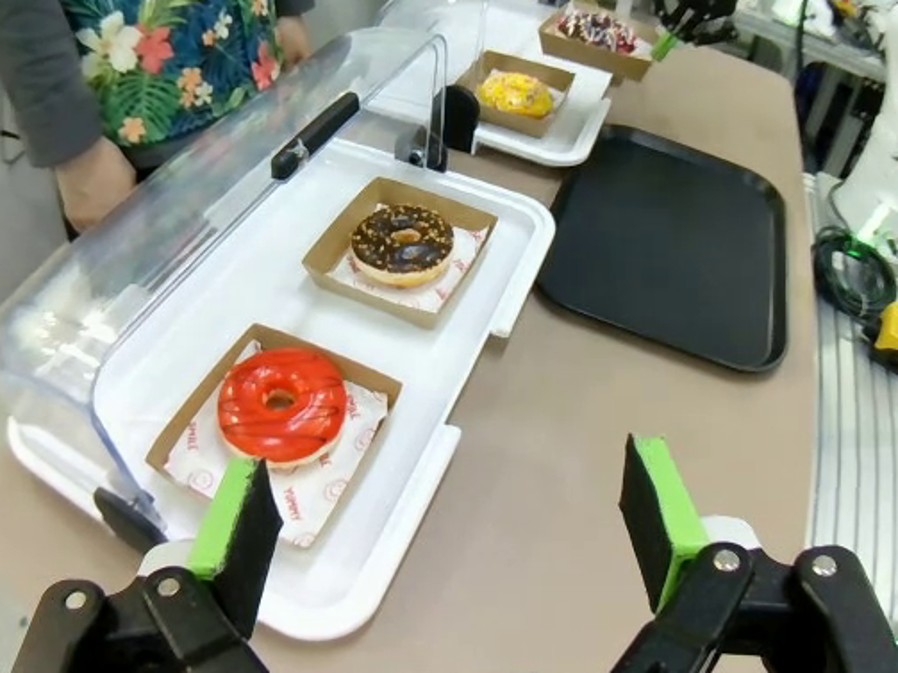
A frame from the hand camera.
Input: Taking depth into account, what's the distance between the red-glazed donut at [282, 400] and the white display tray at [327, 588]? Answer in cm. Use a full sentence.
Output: From the red-glazed donut at [282, 400] to the white display tray at [327, 588] it is 14.0cm.
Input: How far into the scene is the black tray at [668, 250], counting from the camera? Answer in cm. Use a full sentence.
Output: In camera coordinates, the black tray at [668, 250] has a depth of 64.4cm.
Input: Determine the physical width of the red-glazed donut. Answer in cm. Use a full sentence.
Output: Width-wise, the red-glazed donut comes in at 9.1cm.
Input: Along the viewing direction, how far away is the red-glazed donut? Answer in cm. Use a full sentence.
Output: Looking through the camera, the red-glazed donut is about 45.8cm away.
